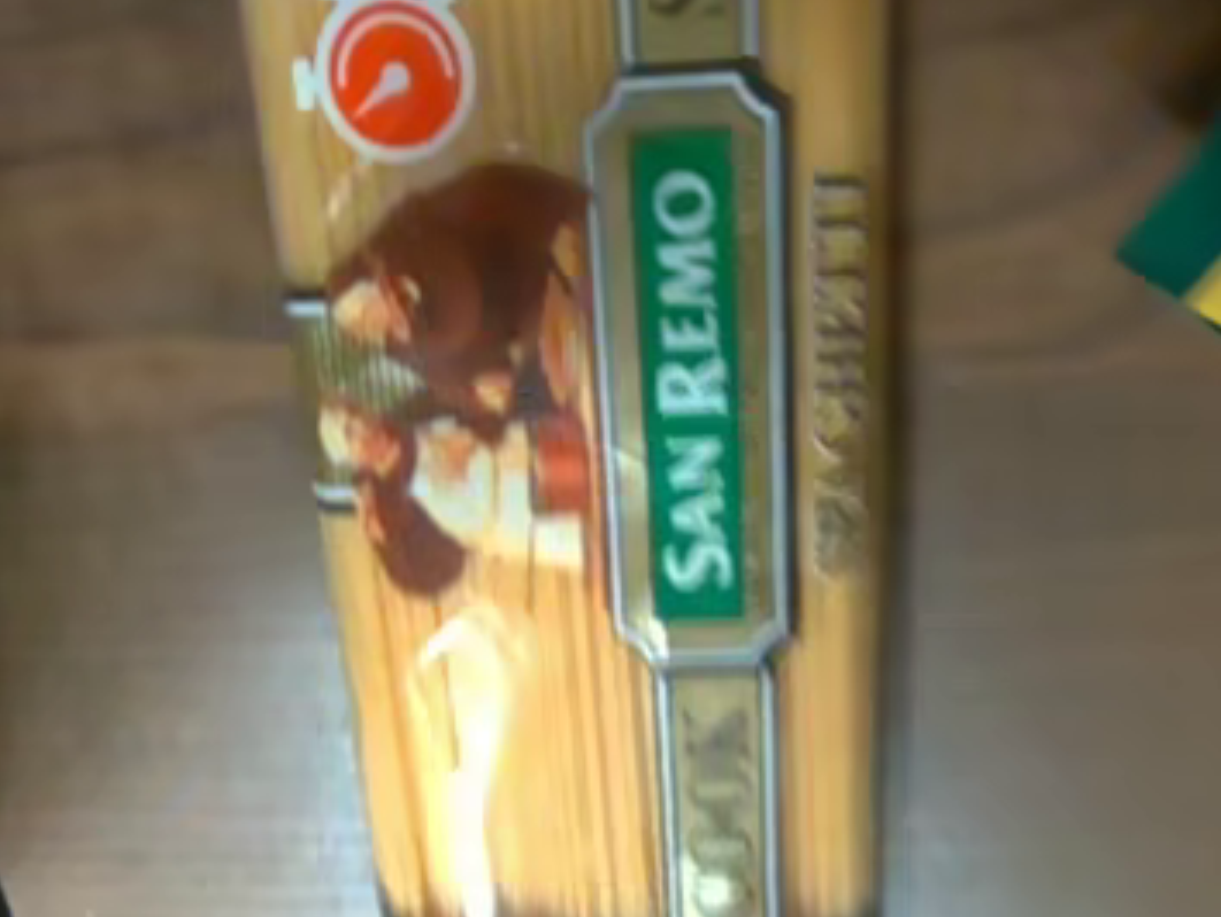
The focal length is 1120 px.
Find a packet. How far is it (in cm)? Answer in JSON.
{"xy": [574, 118], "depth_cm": 14.0}
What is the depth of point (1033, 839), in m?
0.19
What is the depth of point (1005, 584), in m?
0.18
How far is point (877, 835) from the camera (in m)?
0.18
